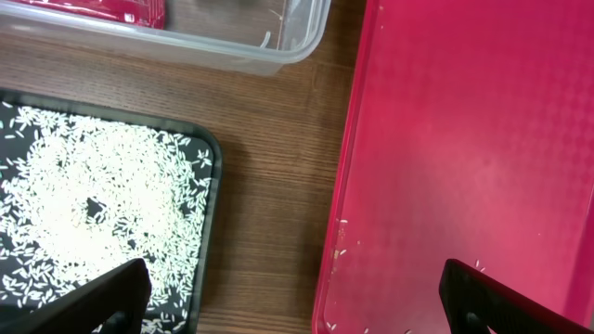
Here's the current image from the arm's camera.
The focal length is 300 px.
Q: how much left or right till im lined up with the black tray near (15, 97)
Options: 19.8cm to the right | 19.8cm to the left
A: 19.8cm to the left
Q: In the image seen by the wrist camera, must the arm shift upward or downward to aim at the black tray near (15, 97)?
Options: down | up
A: up
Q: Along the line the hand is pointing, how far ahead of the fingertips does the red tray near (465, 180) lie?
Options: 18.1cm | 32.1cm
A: 18.1cm
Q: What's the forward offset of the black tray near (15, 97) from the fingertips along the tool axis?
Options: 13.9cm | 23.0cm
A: 13.9cm
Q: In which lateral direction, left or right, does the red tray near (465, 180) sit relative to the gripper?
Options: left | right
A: right
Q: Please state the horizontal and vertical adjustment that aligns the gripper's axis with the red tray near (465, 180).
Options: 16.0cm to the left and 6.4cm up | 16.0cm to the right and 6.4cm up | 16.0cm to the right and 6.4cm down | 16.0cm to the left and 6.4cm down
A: 16.0cm to the right and 6.4cm down
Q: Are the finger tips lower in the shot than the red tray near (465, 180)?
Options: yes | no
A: yes
